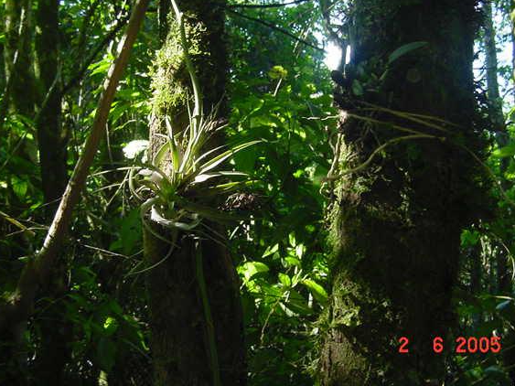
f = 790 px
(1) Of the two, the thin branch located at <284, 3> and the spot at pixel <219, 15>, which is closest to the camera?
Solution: The spot at pixel <219, 15>
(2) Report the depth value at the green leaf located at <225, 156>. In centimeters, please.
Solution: ~168.0 cm
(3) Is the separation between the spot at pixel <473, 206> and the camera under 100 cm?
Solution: No
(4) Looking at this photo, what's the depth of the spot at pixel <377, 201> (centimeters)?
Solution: ~162.2 cm
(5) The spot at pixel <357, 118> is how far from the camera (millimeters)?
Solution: ~1650 mm
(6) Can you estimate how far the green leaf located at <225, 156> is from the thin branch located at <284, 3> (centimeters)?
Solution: ~77.8 cm
